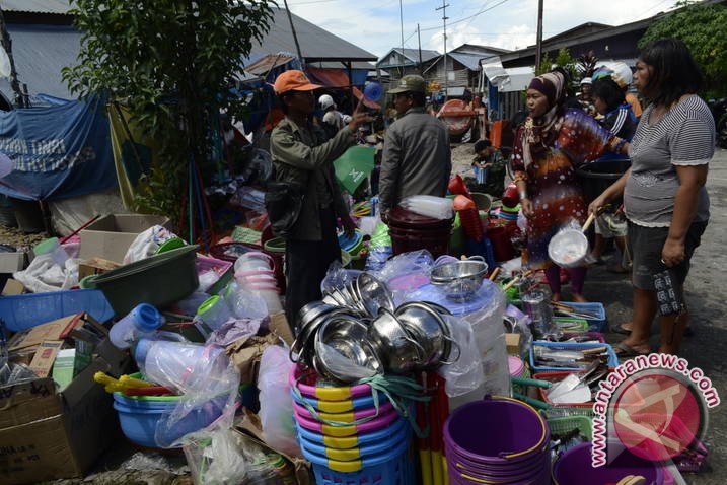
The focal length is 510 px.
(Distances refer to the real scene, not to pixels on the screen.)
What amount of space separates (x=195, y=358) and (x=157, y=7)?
4483 mm

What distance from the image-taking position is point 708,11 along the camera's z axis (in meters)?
14.5

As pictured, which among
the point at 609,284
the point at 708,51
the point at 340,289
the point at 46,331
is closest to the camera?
the point at 340,289

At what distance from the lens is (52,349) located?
3061mm

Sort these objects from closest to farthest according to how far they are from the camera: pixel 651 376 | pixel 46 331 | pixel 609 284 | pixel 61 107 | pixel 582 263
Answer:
pixel 651 376, pixel 46 331, pixel 582 263, pixel 609 284, pixel 61 107

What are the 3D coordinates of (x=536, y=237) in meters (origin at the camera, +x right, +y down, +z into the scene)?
(1.42, -0.04, 4.16)

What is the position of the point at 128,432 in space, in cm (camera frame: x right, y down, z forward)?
(-134, 108, 290)

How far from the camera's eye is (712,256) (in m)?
5.23

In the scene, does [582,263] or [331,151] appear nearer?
[331,151]

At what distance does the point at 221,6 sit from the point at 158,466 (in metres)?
5.22

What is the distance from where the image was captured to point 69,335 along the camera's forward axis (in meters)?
3.18

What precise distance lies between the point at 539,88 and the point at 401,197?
1.30 metres

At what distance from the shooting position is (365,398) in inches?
77.5

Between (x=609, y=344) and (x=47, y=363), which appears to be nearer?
(x=47, y=363)

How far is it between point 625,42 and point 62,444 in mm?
19320

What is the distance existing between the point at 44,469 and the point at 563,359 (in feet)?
10.2

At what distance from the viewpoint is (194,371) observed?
9.32ft

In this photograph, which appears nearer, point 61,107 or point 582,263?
point 582,263

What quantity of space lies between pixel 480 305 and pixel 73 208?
7385mm

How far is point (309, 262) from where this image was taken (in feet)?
11.4

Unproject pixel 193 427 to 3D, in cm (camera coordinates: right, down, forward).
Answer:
(-91, 99, 273)

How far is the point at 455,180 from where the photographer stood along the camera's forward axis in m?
5.41

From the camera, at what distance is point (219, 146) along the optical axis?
7.04 m
